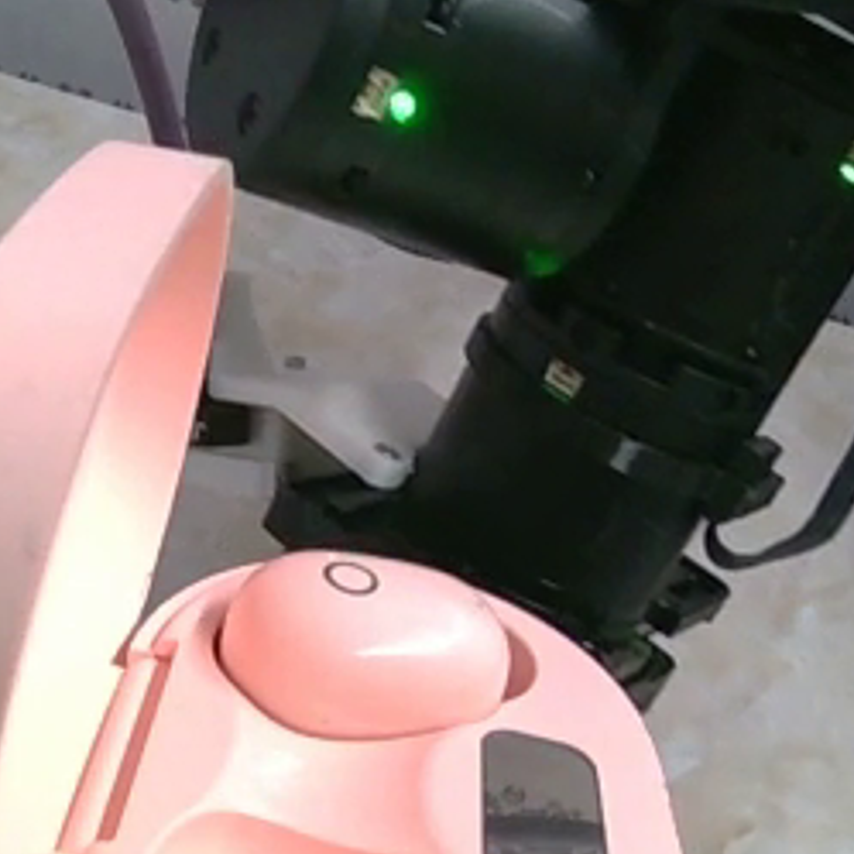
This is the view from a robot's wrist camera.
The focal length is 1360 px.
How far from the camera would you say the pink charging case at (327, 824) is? roughly 8.5 cm
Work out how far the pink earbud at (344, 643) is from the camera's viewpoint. roughly 9.5 cm
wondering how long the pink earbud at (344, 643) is roughly 2.1 cm
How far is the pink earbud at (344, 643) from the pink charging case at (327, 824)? roughly 1.4 cm
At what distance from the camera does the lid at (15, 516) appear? roughly 6.7 cm
